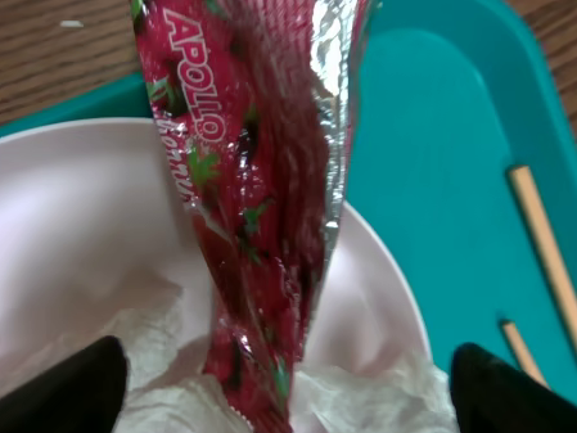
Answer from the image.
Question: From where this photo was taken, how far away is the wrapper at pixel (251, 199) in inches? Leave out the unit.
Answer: 4.2

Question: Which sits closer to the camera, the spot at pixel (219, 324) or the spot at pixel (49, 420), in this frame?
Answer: spot at pixel (49, 420)

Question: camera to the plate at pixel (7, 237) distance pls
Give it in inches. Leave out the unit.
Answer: 4.9

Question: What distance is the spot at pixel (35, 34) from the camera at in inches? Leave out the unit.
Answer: 5.2

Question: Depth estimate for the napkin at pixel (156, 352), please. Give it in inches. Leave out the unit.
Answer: 5.1

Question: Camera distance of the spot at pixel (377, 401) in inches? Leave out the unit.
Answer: 4.9

